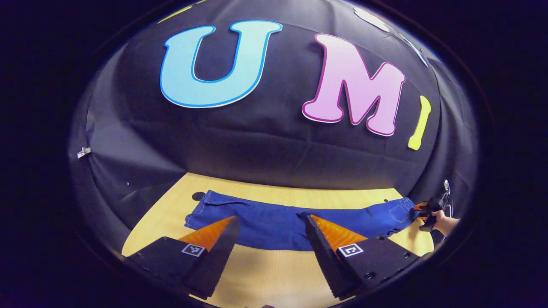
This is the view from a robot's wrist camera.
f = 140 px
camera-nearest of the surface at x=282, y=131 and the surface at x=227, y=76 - the surface at x=227, y=76
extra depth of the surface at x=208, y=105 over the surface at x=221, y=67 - 0.057 metres
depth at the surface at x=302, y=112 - 0.304 metres
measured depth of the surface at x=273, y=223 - 0.334 metres
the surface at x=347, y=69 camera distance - 0.221 metres
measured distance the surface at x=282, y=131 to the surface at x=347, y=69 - 0.247 metres
